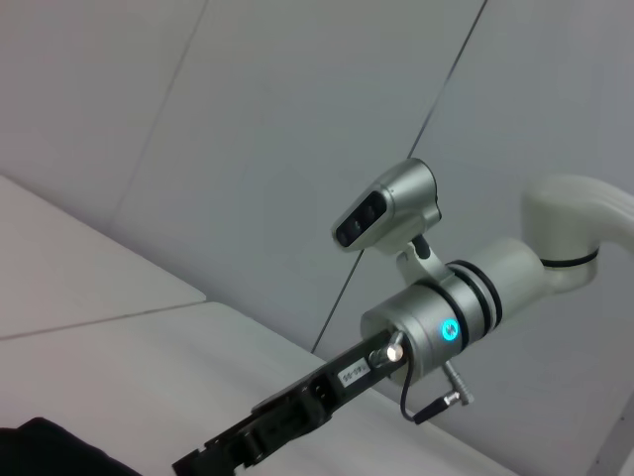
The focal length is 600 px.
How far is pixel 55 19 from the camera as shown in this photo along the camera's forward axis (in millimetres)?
980

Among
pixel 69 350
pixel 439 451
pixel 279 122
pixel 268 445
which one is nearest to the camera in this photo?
pixel 268 445

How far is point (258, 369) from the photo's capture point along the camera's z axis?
0.708m

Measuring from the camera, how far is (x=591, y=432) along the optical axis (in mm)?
777

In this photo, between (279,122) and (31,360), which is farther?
(279,122)

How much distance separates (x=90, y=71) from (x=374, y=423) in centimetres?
69.3

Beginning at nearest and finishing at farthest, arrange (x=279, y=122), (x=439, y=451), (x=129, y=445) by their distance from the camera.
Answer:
(x=129, y=445), (x=439, y=451), (x=279, y=122)

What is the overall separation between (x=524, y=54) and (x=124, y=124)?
0.598m

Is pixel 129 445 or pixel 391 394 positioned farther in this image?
pixel 391 394

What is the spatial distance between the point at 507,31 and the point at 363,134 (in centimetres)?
22.9

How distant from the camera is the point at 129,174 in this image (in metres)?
0.958

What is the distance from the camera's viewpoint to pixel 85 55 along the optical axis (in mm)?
970

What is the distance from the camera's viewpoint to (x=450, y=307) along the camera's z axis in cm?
44.4

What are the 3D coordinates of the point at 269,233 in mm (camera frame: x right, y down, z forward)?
(-60, -12, 898)

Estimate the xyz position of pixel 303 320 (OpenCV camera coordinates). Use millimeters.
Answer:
(-10, 116, 884)

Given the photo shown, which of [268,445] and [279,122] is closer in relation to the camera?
[268,445]

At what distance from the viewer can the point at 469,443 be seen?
0.811 metres

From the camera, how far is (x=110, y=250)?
34.94 inches

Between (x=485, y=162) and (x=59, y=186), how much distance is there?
0.667 m

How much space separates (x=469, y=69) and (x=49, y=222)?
0.625 m

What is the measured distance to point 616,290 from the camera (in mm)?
768

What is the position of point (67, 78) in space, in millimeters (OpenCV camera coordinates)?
(-389, -262, 979)

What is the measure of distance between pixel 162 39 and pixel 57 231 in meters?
0.333
